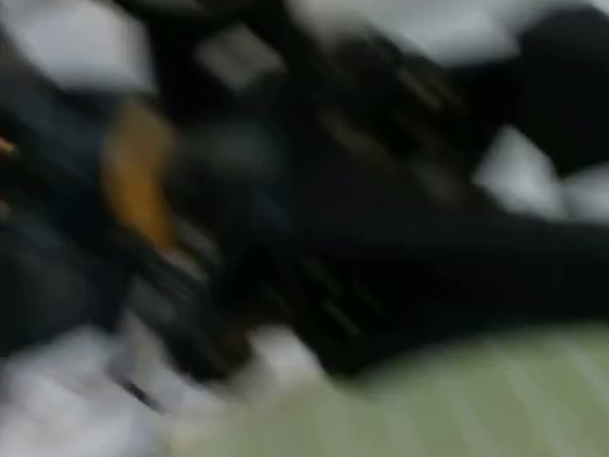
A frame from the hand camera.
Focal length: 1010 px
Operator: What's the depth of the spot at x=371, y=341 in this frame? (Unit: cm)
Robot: About 19.6 centimeters
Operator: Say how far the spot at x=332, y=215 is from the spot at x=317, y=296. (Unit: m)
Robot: About 0.019 meters
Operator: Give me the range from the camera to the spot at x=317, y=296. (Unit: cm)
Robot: About 19.5 centimeters
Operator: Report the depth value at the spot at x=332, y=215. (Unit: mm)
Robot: About 184 millimeters
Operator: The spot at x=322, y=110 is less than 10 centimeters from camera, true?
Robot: No
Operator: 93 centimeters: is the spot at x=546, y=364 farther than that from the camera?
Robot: No
